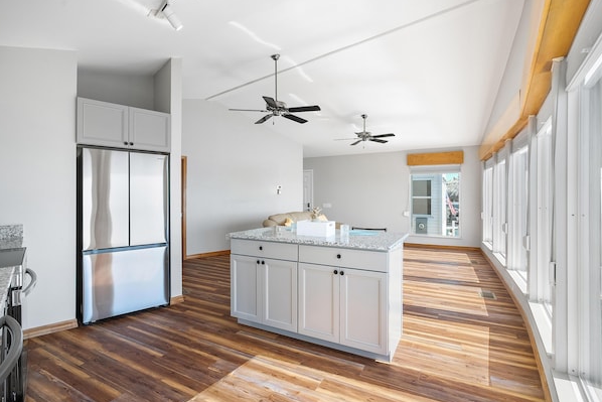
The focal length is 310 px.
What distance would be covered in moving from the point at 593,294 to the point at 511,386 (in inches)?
34.7

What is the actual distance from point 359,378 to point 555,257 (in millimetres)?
1438

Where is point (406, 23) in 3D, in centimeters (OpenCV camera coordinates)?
(105, -178, 314)

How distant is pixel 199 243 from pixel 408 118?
4.72 meters

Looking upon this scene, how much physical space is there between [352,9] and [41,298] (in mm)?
3947

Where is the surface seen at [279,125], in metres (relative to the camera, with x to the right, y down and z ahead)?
(-0.52, -1.80, 7.42)

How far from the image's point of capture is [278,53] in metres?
3.87

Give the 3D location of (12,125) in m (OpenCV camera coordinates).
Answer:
(-2.55, -0.67, 2.71)

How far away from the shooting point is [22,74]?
9.10 feet

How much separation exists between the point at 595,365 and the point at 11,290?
9.43 ft

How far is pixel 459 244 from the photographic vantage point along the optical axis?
7572 mm

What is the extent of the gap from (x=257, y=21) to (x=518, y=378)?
12.2ft

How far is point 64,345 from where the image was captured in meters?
2.62

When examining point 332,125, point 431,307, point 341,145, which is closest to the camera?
point 431,307

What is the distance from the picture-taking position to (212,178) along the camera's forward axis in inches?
255

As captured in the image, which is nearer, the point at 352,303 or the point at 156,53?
the point at 352,303

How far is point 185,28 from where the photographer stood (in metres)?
3.14

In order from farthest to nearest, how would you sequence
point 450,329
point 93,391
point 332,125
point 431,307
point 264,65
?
1. point 332,125
2. point 264,65
3. point 431,307
4. point 450,329
5. point 93,391

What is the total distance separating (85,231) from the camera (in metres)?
3.03

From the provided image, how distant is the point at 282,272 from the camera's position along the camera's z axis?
2715 millimetres

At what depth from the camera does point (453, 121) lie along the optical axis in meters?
5.86

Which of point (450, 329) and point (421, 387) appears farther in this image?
point (450, 329)

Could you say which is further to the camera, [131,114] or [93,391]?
[131,114]
